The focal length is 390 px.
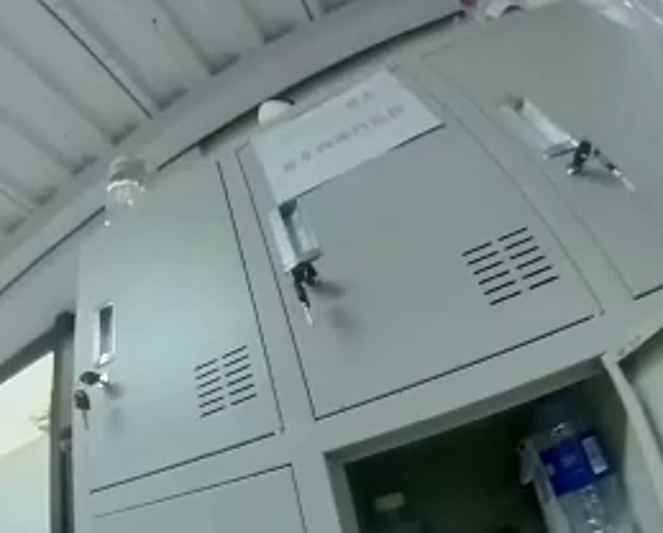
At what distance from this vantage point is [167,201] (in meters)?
0.57

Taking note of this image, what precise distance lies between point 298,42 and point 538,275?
4.556 ft

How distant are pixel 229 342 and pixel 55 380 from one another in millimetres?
1540

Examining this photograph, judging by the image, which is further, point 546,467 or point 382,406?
point 546,467

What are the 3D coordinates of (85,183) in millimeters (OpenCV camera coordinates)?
(-977, -403, 1444)

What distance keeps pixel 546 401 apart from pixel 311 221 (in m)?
0.31

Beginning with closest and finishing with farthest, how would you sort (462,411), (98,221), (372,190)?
(462,411)
(372,190)
(98,221)

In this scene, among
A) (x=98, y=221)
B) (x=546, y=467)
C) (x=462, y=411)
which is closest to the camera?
(x=462, y=411)

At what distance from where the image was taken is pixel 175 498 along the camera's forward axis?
30.5 cm

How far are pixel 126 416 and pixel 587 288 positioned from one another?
1.574ft

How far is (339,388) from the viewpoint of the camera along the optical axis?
331mm

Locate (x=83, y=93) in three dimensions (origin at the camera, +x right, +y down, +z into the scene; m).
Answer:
(-0.887, -0.726, 1.319)

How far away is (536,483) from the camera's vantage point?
1.420ft

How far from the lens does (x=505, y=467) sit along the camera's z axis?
20.77 inches

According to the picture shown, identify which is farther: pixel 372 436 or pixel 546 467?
pixel 546 467

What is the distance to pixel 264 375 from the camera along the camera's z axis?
358 millimetres

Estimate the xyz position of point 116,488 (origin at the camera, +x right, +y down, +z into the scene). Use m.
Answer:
(-0.230, 0.233, 0.326)

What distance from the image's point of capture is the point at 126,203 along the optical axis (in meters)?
0.67

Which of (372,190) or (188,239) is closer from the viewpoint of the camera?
(372,190)

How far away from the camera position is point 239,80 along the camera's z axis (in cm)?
141.0

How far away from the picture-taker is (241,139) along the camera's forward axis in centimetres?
58.5

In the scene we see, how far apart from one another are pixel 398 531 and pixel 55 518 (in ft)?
4.51

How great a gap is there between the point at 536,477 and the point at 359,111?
51.4cm
